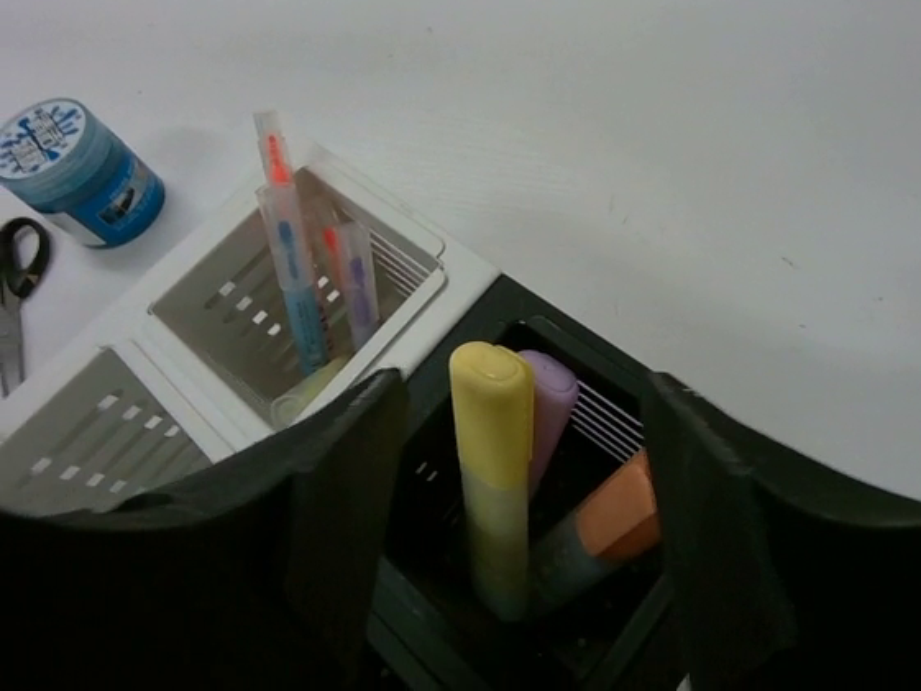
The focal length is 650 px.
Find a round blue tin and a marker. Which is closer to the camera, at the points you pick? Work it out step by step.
Round blue tin: pixel (68, 164), depth ≈ 36.0 cm
Marker: pixel (611, 527), depth ≈ 18.6 cm
Comparison: 18.6 < 36.0
Closer to the camera: marker
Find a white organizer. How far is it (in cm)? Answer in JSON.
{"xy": [166, 388], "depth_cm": 20.6}
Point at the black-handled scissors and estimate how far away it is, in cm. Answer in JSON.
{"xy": [35, 268], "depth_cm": 40.9}
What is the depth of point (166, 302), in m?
0.226
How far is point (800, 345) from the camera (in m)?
0.316
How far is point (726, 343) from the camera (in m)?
0.322
